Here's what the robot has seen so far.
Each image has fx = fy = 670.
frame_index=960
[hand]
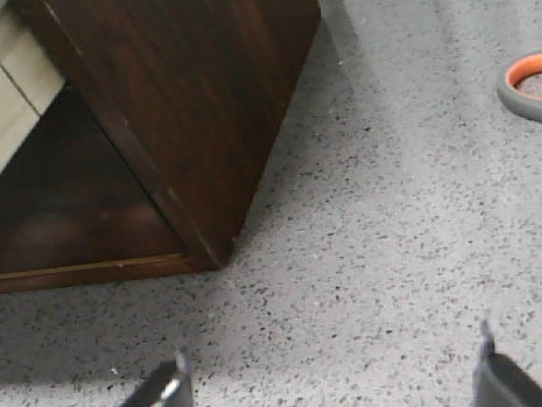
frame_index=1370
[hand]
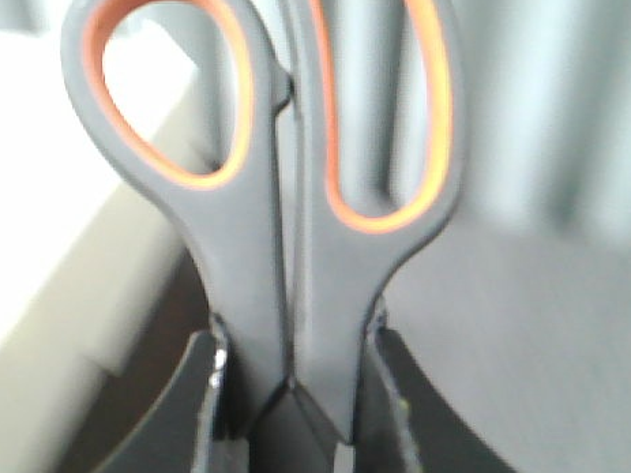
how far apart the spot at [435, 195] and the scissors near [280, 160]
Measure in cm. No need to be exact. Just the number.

3

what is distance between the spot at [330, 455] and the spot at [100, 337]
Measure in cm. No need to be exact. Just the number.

20

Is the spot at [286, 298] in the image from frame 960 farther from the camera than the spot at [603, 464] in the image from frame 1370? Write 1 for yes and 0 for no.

0

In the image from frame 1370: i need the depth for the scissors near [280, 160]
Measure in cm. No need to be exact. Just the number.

13

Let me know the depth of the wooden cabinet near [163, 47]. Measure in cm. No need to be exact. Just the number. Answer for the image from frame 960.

30

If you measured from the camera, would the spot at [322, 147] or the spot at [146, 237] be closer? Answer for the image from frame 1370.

spot at [322, 147]

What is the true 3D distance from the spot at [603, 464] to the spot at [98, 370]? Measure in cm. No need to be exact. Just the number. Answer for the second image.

31

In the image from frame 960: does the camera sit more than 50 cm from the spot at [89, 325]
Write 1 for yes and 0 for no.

0

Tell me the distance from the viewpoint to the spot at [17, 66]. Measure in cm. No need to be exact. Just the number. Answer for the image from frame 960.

25

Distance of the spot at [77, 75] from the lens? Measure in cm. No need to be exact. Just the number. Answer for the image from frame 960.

26

